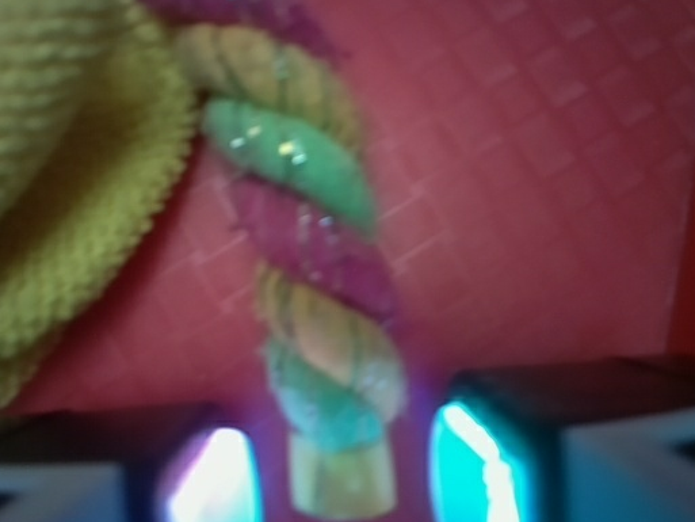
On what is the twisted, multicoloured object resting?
A red, woven-patterned surface.
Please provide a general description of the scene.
A twisted object with green, orange and purple-pink bands lies on a red surface with a woven-looking pattern. A yellow textured cloth is at the left, and the gripper's dark fingers, with bright cyan and white highlights, are visible along the bottom edge. The image is somewhat blurred.
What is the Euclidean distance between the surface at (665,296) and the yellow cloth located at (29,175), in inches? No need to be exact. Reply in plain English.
Straight-line distance, the surface at (665,296) to the yellow cloth located at (29,175): 3 in.
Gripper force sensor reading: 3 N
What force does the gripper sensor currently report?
3 N.
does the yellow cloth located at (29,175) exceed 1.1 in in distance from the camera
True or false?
True.
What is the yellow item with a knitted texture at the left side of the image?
It appears to be a folded or draped piece of yellow cloth.
